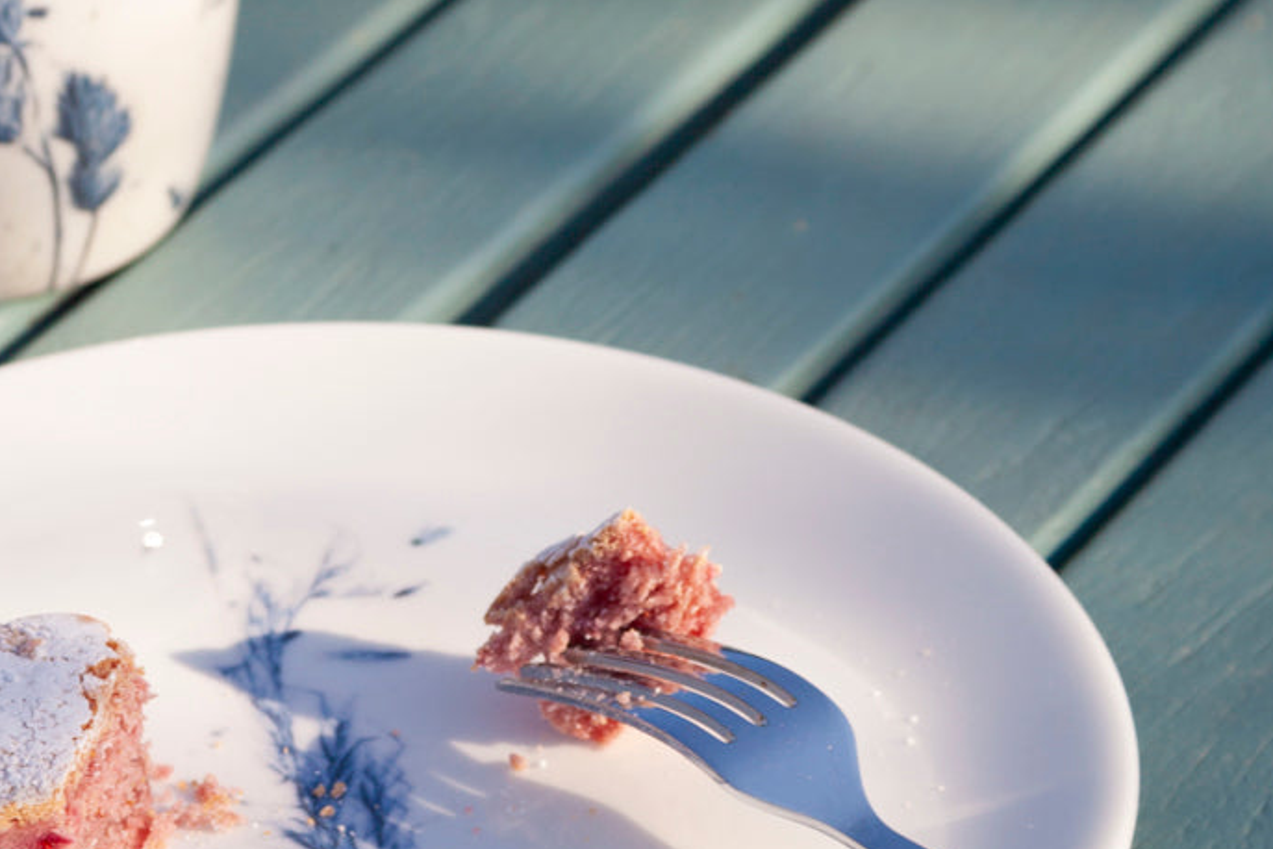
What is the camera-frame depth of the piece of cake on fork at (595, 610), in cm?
100.4
